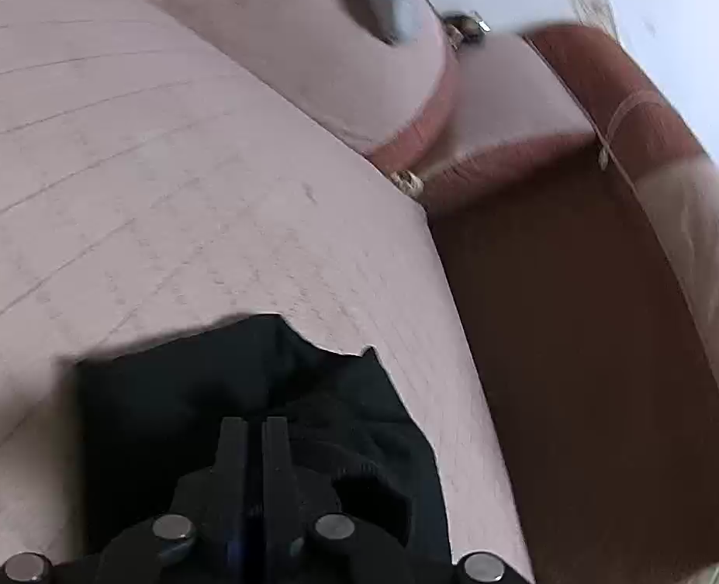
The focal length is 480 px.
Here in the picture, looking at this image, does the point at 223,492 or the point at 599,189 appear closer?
the point at 223,492

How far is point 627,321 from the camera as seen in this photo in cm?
64.2

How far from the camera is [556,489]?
596mm

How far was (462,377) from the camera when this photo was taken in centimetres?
59.2

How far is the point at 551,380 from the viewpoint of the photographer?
66.0 centimetres

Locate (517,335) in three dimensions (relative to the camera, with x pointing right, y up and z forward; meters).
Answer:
(0.247, -0.064, 0.709)

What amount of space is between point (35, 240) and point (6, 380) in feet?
0.204

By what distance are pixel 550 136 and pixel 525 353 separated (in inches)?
13.88

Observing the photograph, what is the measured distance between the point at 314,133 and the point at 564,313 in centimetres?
45.6

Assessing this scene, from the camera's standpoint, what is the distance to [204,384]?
7.46 inches

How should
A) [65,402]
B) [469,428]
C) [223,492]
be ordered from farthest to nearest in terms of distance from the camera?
1. [469,428]
2. [65,402]
3. [223,492]

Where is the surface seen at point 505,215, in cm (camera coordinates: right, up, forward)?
(25.7, 13.1, 79.8)

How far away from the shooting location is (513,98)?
0.750m

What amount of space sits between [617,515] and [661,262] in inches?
14.58

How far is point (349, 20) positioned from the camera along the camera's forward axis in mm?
472

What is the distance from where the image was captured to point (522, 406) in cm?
66.3

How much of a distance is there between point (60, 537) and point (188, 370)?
3.42 inches

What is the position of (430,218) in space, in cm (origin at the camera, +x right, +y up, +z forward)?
(12.9, 13.0, 84.4)

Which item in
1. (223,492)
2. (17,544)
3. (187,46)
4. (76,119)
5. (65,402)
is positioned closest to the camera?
(223,492)

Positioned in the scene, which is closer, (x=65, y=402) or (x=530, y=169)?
(x=65, y=402)

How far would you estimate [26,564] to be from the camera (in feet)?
0.175

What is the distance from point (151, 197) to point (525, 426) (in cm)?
59.8

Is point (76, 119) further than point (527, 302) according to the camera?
No
